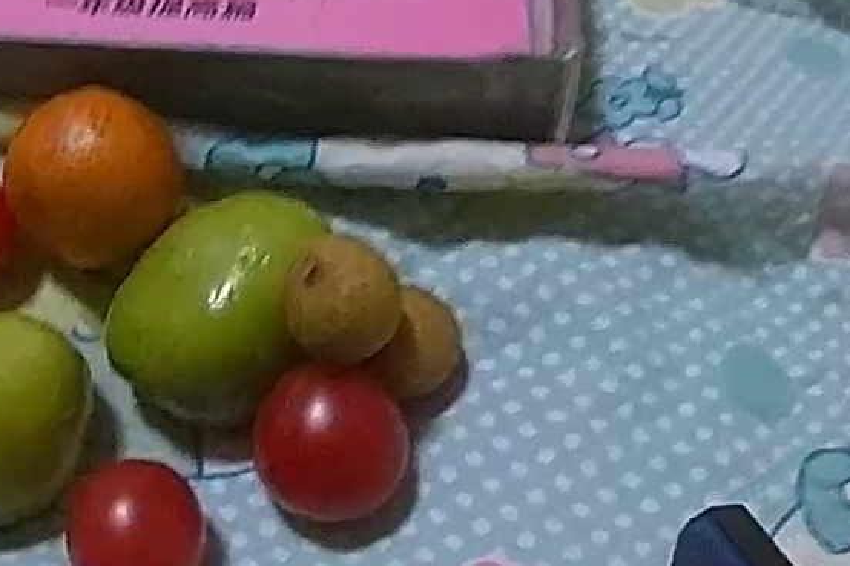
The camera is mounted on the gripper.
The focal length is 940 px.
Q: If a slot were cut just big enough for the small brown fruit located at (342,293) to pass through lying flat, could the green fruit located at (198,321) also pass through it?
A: no
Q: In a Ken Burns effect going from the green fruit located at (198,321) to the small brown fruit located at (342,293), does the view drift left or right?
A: right
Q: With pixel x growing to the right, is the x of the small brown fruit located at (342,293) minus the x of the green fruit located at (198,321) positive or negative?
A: positive
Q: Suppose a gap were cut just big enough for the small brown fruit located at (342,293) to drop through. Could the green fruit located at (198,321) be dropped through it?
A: no
